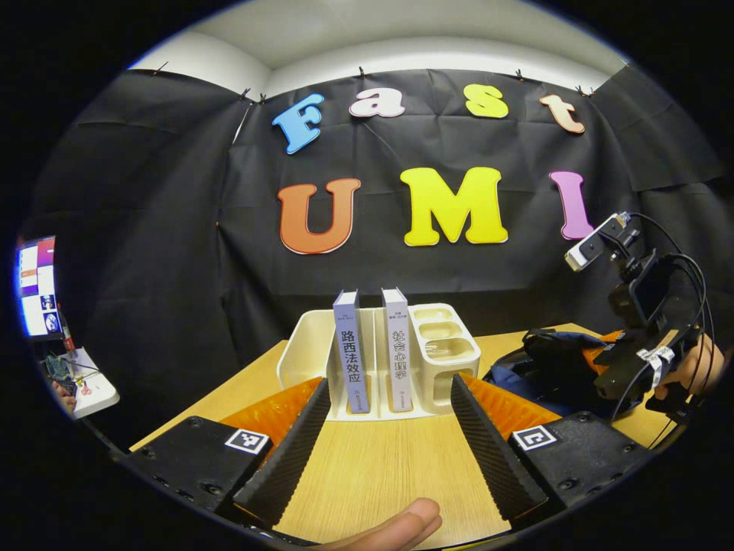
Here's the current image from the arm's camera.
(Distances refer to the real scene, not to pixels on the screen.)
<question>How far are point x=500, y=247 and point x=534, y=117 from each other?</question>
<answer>Approximately 26.9 inches.</answer>
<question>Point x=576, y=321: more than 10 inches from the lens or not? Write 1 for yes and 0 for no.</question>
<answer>1</answer>
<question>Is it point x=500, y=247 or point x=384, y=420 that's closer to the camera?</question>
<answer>Point x=384, y=420.</answer>
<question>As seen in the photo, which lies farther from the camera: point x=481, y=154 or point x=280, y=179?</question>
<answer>Point x=280, y=179.</answer>
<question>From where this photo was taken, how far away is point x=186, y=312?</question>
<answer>Approximately 26.1 inches.</answer>
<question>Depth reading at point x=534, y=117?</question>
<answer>Approximately 23.2 inches.</answer>
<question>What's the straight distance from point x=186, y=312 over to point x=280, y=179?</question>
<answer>Approximately 25.8 inches.</answer>
